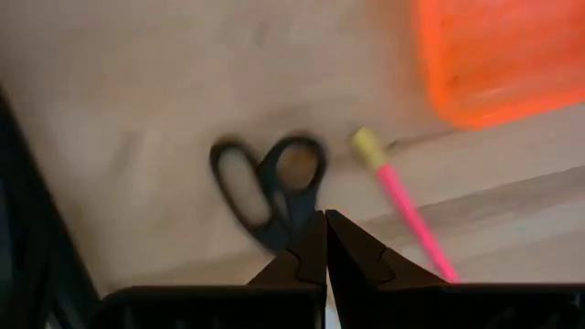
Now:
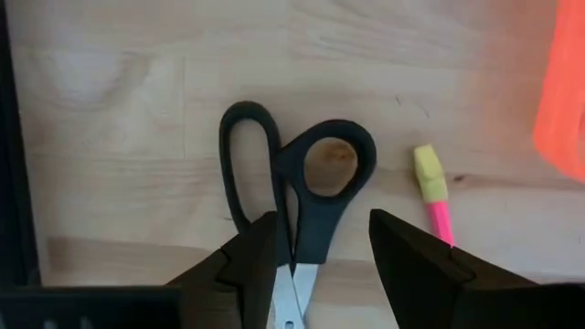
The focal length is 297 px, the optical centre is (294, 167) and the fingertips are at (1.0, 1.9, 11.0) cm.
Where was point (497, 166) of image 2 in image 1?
[416, 127]
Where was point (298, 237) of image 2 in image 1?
[291, 224]
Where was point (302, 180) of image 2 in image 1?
[280, 183]
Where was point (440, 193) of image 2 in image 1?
[379, 161]
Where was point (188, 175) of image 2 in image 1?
[197, 205]
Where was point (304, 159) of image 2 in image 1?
[276, 168]
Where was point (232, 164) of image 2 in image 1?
[227, 188]
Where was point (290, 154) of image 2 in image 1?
[266, 167]
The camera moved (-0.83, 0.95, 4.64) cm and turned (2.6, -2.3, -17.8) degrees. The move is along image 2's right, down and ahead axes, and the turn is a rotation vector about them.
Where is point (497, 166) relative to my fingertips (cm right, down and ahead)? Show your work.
Same point in image 1: (416, 127)
Lens distortion: small
Corrected for the turn = (416, 127) rotated by (-2.6, 2.3, 17.8) degrees = (434, 181)
Parallax in x = 434 - 497 = -63 px
Pixels from centre = 434 - 294 = 140 px
Depth = (focal length * move right - pixels from centre * move ahead) / parallax = (297 * (-0.83) - 140 * 4.64) / (-63) = (-246.51 - 649.6) / (-63) = -896.11 / (-63) = 14.2 cm
Right of the camera = (x - centre x) * depth / focal length = (497 - 294) * 14.2 / 297 = 9.7 cm
Down from the camera = (y - centre y) * depth / focal length = (166 - 167) * 14.2 / 297 = 0.0 cm
From the fingertips = (right, down, depth) - fingertips = (9.7, 0.0, 14.2) - (1.0, 1.9, 11.0) = (8.7, -1.9, 3.2) cm
Would the fingertips close on that exact spot? no
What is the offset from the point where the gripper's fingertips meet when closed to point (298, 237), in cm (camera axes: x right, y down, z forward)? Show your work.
Same point in image 1: (291, 224)
Lens distortion: small, but the shift is too small to rely on once the turn is undone
Depth by eye ≈ 14.6 cm
Right of the camera = (x - centre x) * depth / focal length = (298 - 294) * 14.6 / 297 = 0.2 cm
Down from the camera = (y - centre y) * depth / focal length = (237 - 167) * 14.6 / 297 = 3.4 cm
From the fingertips = (right, down, depth) - fingertips = (0.2, 3.4, 14.6) - (1.0, 1.9, 11.0) = (-0.8, 1.5, 3.6) cm
Would the fingertips close on that exact spot? no
